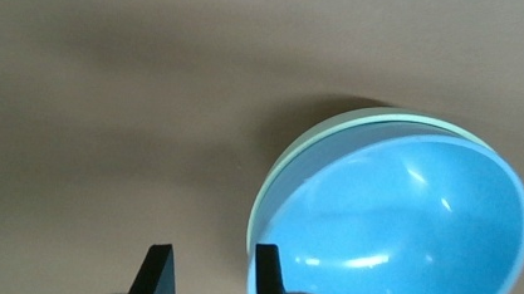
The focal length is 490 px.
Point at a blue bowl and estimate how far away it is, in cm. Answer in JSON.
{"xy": [390, 211], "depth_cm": 26.9}
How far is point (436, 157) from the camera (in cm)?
25.1
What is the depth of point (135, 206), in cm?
29.7
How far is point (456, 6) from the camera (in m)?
0.257
